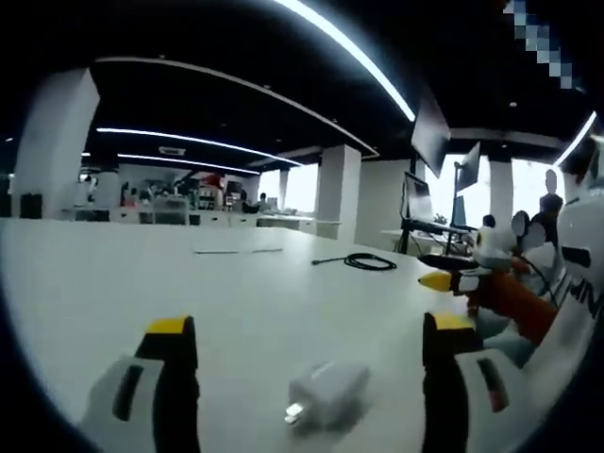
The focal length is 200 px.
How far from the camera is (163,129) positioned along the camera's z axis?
3.442 m

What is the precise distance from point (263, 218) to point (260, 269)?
264.4 centimetres

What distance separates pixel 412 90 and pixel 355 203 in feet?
11.186

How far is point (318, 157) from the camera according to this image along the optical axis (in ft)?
19.694

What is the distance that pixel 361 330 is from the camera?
0.217m

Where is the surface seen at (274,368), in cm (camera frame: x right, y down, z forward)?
(-2.8, 12.8, 14.2)

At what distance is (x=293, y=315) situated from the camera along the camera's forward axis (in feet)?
0.812

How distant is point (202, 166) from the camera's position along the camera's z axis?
19.317 ft

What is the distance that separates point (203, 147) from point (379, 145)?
4981 mm

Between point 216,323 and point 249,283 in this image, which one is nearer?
point 216,323

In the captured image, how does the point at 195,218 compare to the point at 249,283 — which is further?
the point at 195,218

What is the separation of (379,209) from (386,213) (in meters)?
0.259

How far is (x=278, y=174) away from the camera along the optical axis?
6.519 m

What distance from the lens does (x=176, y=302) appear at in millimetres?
217

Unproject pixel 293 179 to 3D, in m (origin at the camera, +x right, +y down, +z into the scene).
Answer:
(-0.434, -1.525, 6.564)

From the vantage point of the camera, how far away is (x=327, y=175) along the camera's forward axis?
5.177 meters

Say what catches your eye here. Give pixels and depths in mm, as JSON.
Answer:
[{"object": "small white plastic charger adapter", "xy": [327, 395], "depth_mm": 80}]

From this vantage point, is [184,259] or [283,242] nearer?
[184,259]
